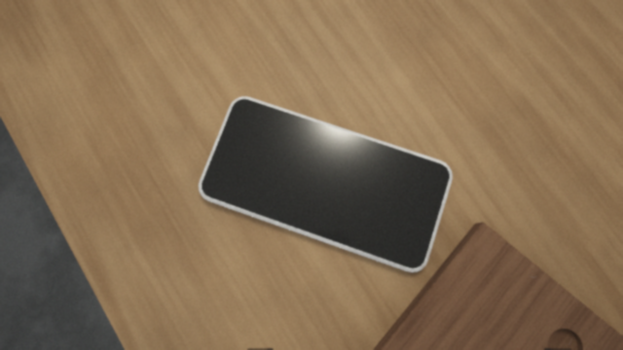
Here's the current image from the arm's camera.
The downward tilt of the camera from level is 80°.
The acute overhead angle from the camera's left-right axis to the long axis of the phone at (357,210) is 19°.
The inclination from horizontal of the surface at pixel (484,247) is 0°.
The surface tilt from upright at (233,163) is 90°.
